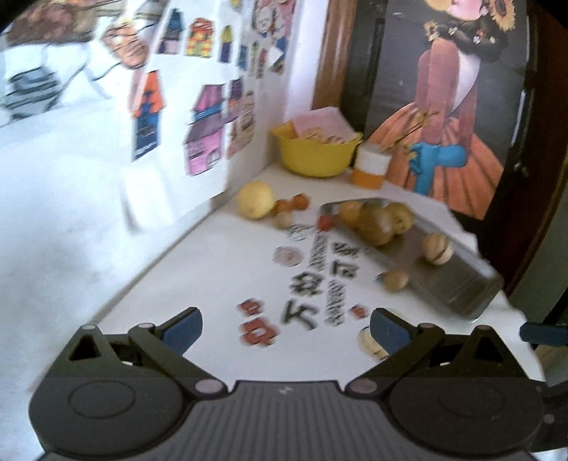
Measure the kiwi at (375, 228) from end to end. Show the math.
True size ≈ 5.7 cm
Edges: (373, 246), (379, 205)
Apparent size = √((379 − 373)² + (246 − 205)²) = 41 px
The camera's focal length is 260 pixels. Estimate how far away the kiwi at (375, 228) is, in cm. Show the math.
Depth = focal length × true size / apparent size = 260 × 5.7 / 41 = 36.1 cm
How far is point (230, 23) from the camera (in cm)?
22.9
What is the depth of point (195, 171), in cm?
29.1
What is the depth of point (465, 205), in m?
0.862
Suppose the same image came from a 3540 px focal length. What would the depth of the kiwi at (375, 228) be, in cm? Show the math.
Depth = focal length × true size / apparent size = 3540 × 5.7 / 41 = 492.1 cm
